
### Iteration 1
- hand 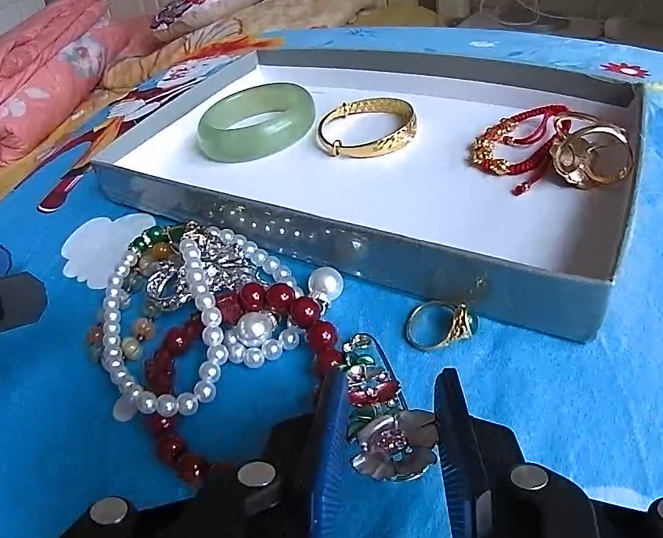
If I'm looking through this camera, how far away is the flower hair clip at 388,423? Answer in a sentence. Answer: Along the camera's viewing axis, the flower hair clip at 388,423 is 4.8 inches out.
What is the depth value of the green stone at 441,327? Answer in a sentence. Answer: The green stone at 441,327 sits 6.7 inches from the camera.
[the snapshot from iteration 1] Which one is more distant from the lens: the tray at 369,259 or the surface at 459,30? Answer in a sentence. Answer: Comparing the surface at 459,30 and the tray at 369,259, the more distant object is the surface at 459,30.
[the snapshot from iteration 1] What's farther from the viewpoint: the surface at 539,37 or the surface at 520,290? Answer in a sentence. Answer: Looking at the surface at 539,37 and the surface at 520,290, the one further back is the surface at 539,37.

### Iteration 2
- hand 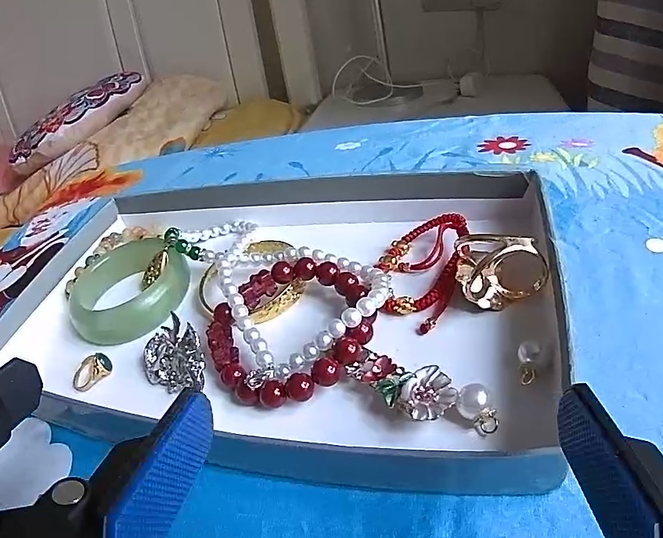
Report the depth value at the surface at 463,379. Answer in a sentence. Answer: The surface at 463,379 has a depth from the camera of 7.1 inches.
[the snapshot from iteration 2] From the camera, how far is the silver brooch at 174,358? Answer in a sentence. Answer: In camera coordinates, the silver brooch at 174,358 has a depth of 8.3 inches.
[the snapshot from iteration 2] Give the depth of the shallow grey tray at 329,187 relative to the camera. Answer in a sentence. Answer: Judging by eye, the shallow grey tray at 329,187 is 11.1 inches from the camera.
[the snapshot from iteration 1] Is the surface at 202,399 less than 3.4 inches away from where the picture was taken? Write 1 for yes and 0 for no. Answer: 0
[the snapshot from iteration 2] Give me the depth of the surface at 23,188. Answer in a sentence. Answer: The distance between the lens and the surface at 23,188 is 34.7 inches.
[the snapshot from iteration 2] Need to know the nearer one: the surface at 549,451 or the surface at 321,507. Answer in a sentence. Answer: The nearer to the camera, of the surface at 549,451 and the surface at 321,507, is the surface at 549,451.
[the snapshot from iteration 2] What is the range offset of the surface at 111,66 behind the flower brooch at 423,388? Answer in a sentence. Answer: Behind the flower brooch at 423,388, at a greater camera distance, sits the surface at 111,66, by 37.8 inches.
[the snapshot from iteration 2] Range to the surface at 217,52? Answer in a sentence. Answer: Seen from the camera, the surface at 217,52 lies at a depth of 41.8 inches.
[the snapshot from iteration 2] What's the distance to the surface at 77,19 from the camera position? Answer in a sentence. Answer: The surface at 77,19 lies at roughly 41.5 inches from the camera.
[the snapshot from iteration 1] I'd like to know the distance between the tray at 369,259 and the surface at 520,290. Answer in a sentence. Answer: The tray at 369,259 and the surface at 520,290 sit about 2.3 inches from each other.
